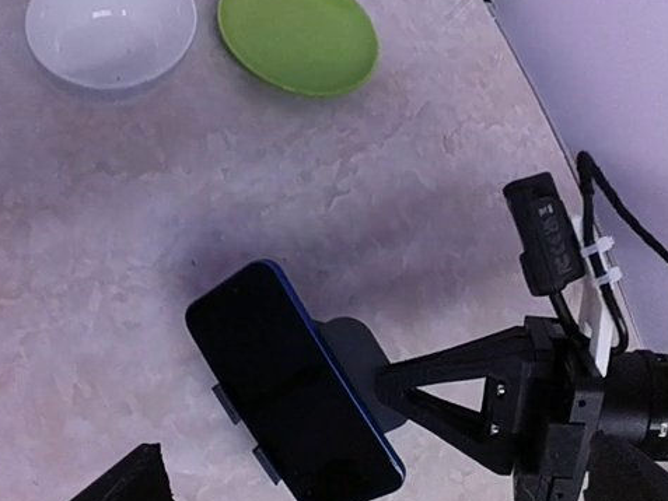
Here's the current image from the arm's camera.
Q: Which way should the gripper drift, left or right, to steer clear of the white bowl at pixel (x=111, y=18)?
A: right
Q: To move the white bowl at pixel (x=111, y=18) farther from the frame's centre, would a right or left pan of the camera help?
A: right
